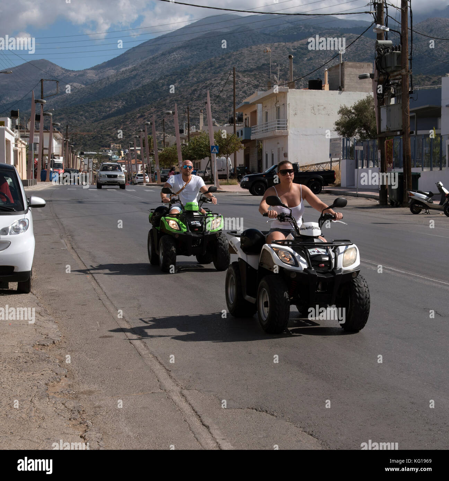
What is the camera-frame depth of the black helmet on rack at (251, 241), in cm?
726.2
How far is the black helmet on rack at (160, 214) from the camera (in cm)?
1146.9
